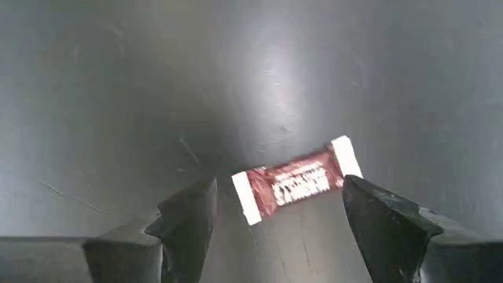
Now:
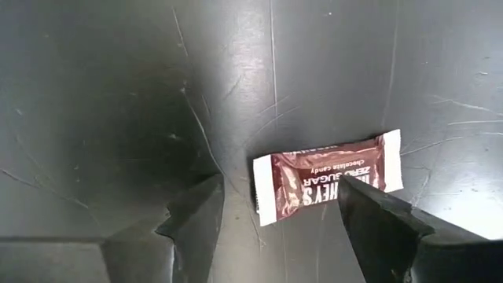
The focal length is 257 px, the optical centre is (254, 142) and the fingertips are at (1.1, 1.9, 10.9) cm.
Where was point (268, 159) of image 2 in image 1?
[244, 175]
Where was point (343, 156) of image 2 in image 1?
[302, 163]
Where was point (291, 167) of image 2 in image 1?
[263, 178]
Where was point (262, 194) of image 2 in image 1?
[243, 200]
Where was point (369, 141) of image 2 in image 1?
[320, 149]
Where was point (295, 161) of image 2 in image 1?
[264, 173]
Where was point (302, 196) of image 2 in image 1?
[275, 199]
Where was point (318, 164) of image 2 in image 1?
[283, 173]
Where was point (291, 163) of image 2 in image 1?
[262, 175]
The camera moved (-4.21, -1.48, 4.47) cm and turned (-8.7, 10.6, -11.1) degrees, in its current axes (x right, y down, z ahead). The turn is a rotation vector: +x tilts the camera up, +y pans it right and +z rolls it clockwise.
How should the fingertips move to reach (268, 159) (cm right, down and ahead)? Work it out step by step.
In image 1: (244, 175)
Lens distortion: small
Corrected for the turn = (244, 175) rotated by (8.7, -10.6, 11.1) degrees = (193, 129)
Disparity in x = 193 - 268 = -75 px
Pixels from centre = 193 - 254 = -61 px
Depth = (focal length * move right - pixels from centre * move ahead) / disparity = (257 * (-4.21) - (-61) * 4.47) / (-75) = (-1081.97 - (-272.67)) / (-75) = -809.3 / (-75) = 10.8 cm
Right of the camera = (x - centre x) * depth / focal length = (268 - 254) * 10.8 / 257 = 0.6 cm
Down from the camera = (y - centre y) * depth / focal length = (159 - 142) * 10.8 / 257 = 0.7 cm
From the fingertips = (right, down, depth) - fingertips = (0.6, 0.7, 10.8) - (1.1, 1.9, 10.9) = (-0.5, -1.2, -0.1) cm
Between the fingers? maybe
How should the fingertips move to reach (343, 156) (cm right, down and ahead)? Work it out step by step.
In image 1: (302, 163)
Lens distortion: small
Corrected for the turn = (302, 163) rotated by (8.7, -10.6, 11.1) degrees = (253, 128)
Disparity in x = 253 - 343 = -90 px
Pixels from centre = 253 - 254 = -1 px
Depth = (focal length * move right - pixels from centre * move ahead) / disparity = (257 * (-4.21) - (-1) * 4.47) / (-90) = (-1081.97 - (-4.47)) / (-90) = -1077.5 / (-90) = 12.0 cm
Right of the camera = (x - centre x) * depth / focal length = (343 - 254) * 12.0 / 257 = 4.2 cm
Down from the camera = (y - centre y) * depth / focal length = (156 - 142) * 12.0 / 257 = 0.7 cm
From the fingertips = (right, down, depth) - fingertips = (4.2, 0.7, 12.0) - (1.1, 1.9, 10.9) = (3.1, -1.2, 1.1) cm
Between the fingers? maybe
